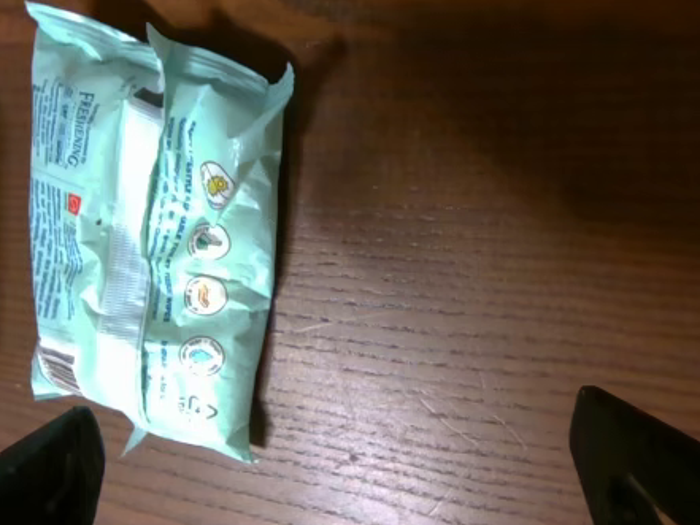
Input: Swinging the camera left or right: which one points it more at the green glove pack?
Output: left
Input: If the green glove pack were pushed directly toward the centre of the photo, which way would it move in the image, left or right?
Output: right
